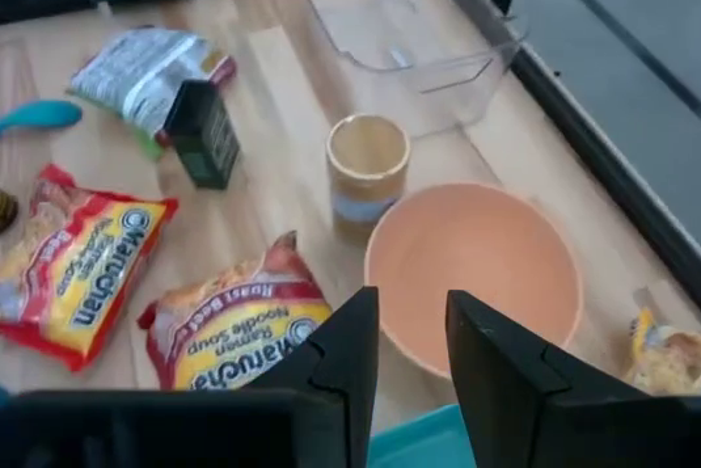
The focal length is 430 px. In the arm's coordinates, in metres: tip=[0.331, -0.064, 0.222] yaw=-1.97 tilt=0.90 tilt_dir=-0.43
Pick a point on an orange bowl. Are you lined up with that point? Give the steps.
Orange bowl: pixel (463, 237)
Going straight down, the gripper lands at: (375, 422)
Error right in the image ~ 0.071 m
Error up in the image ~ 0.138 m
Image right, in the arm's axes = (cos(yaw), sin(yaw)) = (cos(-1.97), sin(-1.97)) = (-0.389, -0.921)
Image up, in the arm's axes = (-sin(yaw), cos(yaw)) = (0.921, -0.389)
Move = error right * image right + error up * image up = 0.071 * (-0.389, -0.921) + 0.138 * (0.921, -0.389) = (0.099, -0.119) m
New position = tip + move = (0.331, -0.064) + (0.099, -0.119) = (0.430, -0.183) m
Length of the move = sqrt(0.099**2 + (-0.119)**2) = 0.155 m
Lined up (within 0.02 m)? 0.155 >= 0.02, so no
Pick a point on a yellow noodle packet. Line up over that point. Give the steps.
Yellow noodle packet: pixel (684, 365)
Going straight down, the gripper lands at: (375, 422)
Error right in the image ~ 0.221 m
Error up in the image ~ 0.036 m
Image right, in the arm's axes = (cos(yaw), sin(yaw)) = (cos(-1.97), sin(-1.97)) = (-0.389, -0.921)
Image up, in the arm's axes = (-sin(yaw), cos(yaw)) = (0.921, -0.389)
Move = error right * image right + error up * image up = 0.221 * (-0.389, -0.921) + 0.036 * (0.921, -0.389) = (-0.053, -0.218) m
New position = tip + move = (0.331, -0.064) + (-0.053, -0.218) = (0.278, -0.282) m
Length of the move = sqrt((-0.053)**2 + (-0.218)**2) = 0.224 m
Lined up before the move (within 0.02 m)? 0.224 >= 0.02, so no
